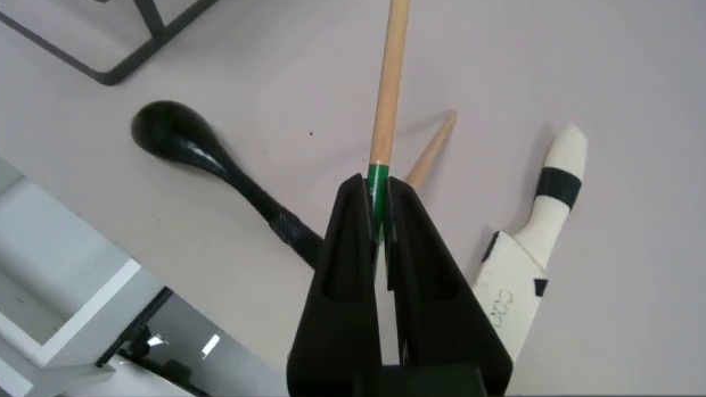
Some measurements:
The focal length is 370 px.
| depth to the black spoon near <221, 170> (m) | 0.224 |
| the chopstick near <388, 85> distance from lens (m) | 0.134 |
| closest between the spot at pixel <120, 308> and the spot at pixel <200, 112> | spot at pixel <200, 112> |
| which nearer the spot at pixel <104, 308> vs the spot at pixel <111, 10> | spot at pixel <111, 10> |
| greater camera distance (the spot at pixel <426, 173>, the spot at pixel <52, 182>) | spot at pixel <426, 173> |
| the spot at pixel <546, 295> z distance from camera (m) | 0.275 |
